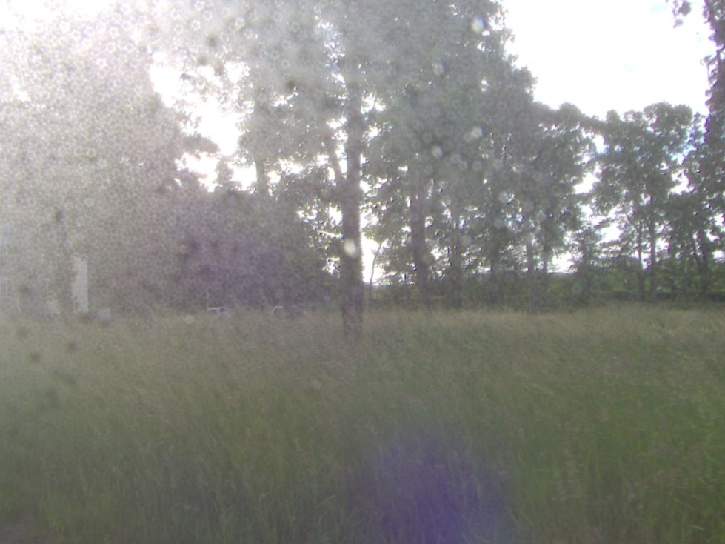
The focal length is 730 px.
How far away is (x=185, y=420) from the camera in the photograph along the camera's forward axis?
4554mm

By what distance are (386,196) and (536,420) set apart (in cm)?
1724

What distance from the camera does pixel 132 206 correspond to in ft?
90.2

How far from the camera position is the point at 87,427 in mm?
4673

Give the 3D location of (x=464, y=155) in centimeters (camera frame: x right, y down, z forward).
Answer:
(260, -290, 1943)

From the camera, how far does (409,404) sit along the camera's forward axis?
12.6 ft

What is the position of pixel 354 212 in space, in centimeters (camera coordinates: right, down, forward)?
(-24, -153, 1980)

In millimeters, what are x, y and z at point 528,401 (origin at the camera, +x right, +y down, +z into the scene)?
(873, 664, 3938)

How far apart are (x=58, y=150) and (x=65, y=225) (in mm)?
11217

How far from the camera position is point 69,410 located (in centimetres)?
484

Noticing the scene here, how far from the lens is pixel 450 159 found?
751 inches

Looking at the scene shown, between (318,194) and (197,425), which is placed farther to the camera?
(318,194)

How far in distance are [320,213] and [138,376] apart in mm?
17692

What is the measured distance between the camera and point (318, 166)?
1897 centimetres

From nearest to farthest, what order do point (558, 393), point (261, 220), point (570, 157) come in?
point (558, 393) → point (261, 220) → point (570, 157)

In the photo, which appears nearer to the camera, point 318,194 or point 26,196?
point 26,196

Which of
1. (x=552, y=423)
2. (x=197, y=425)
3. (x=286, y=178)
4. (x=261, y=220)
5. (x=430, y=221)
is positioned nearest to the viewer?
(x=552, y=423)

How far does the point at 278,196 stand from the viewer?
19889 mm

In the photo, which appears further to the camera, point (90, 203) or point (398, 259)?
point (398, 259)

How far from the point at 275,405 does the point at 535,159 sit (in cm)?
4548

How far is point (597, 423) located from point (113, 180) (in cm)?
2623

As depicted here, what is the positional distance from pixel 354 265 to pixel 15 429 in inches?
595

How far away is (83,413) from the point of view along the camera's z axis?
4886 millimetres
